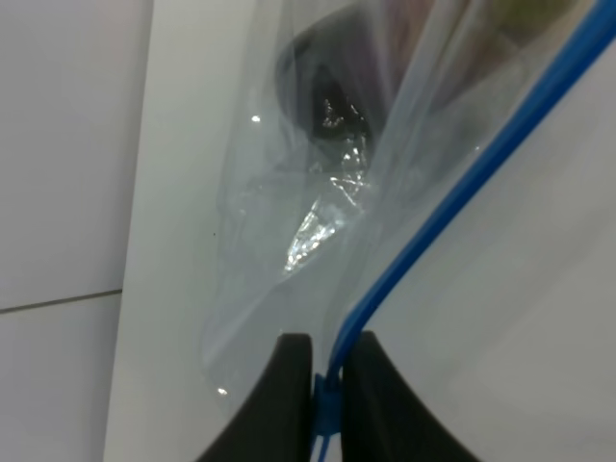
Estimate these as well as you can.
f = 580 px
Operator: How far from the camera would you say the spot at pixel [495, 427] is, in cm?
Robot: ~19.1 centimeters.
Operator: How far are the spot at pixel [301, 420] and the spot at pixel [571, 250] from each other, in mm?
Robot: ~117 millimeters.
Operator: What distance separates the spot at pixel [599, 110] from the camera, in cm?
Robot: ~17.0 centimeters.
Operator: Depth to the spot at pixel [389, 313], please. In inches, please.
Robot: ~8.3 inches.
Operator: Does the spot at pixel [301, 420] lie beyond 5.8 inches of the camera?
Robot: No.
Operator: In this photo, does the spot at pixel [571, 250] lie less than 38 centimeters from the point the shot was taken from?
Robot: Yes.
